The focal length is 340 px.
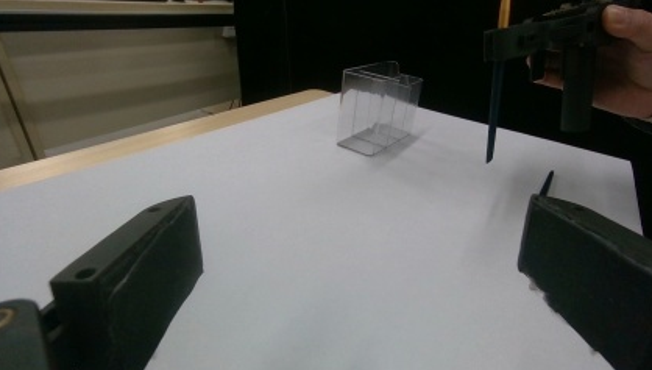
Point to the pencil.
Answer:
[492, 116]

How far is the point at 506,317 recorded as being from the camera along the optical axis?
23.6cm

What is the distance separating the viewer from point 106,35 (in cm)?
131.0

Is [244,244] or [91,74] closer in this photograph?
[244,244]

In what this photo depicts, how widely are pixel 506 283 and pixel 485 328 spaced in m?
0.055

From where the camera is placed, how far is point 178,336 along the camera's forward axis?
0.668 ft

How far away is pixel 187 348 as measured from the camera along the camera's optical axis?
7.78 inches

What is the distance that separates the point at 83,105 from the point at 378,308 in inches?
60.49

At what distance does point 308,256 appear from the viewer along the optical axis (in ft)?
0.898

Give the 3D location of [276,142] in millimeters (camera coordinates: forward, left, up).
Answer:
(462, 67, 57)

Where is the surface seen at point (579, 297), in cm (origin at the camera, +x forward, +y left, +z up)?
(6.6, -5.0, -2.2)

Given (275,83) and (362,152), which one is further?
(275,83)

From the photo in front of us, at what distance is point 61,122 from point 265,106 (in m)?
1.111

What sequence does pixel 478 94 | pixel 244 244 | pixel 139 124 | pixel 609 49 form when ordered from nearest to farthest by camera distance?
pixel 244 244 < pixel 609 49 < pixel 478 94 < pixel 139 124

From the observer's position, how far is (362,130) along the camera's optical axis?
437 mm

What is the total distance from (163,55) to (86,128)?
45.3cm

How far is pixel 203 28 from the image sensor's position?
1.632 meters

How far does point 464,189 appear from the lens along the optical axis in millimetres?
391
